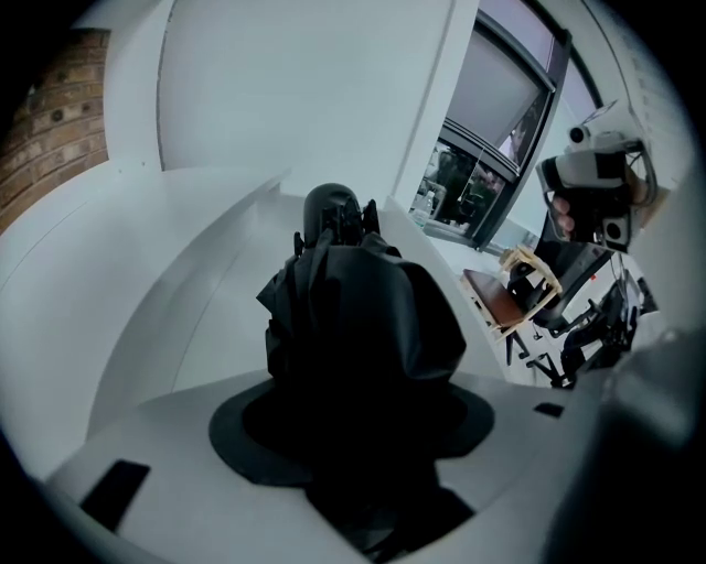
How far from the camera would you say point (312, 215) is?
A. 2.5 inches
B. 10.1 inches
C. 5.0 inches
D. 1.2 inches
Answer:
C
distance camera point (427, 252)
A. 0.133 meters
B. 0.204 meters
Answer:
B
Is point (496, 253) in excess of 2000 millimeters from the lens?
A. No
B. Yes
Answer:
A
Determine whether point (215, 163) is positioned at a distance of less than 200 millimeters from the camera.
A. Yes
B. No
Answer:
B
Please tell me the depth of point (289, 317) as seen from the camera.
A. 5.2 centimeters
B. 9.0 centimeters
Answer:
B
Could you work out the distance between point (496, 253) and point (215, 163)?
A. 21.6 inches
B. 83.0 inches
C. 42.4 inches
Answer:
B
